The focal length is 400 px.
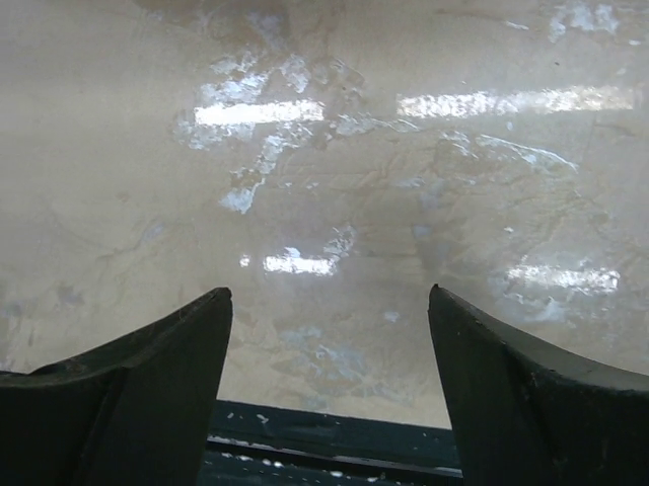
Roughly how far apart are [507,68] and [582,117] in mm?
44

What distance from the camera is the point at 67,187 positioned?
277 mm

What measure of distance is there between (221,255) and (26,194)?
160 mm

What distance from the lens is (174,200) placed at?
0.258 meters

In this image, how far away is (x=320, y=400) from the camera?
0.852 ft

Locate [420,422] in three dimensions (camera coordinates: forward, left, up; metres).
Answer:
(0.246, -0.054, -0.108)

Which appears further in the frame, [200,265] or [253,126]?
[200,265]

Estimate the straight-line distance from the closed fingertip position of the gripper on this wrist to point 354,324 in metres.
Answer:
0.100

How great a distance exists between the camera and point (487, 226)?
0.704 ft

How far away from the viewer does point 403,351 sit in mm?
240

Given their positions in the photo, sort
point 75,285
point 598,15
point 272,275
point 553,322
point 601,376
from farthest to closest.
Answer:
point 75,285 > point 272,275 > point 553,322 > point 598,15 > point 601,376

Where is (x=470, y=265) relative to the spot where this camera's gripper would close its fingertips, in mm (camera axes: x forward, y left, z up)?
(71, -78, 9)

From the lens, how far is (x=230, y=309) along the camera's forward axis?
149mm

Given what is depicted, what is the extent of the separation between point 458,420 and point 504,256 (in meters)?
0.125

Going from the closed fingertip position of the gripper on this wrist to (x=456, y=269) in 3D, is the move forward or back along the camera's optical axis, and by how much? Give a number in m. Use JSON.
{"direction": "forward", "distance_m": 0.074}

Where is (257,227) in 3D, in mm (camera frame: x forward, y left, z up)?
(247, 47, 14)

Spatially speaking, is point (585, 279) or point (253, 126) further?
point (253, 126)

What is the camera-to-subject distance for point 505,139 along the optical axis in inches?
8.04

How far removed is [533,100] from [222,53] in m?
0.173

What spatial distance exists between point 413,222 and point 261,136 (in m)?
0.102

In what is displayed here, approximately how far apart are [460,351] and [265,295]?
0.539 feet

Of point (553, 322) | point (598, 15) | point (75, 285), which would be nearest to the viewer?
point (598, 15)

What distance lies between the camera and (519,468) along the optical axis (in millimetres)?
78

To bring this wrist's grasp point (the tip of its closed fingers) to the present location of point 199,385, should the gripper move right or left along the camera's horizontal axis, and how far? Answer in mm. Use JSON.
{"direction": "left", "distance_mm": 36}

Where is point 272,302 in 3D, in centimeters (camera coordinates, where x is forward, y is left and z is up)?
(25.5, 3.8, -3.4)

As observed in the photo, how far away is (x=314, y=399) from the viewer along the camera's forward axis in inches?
10.26
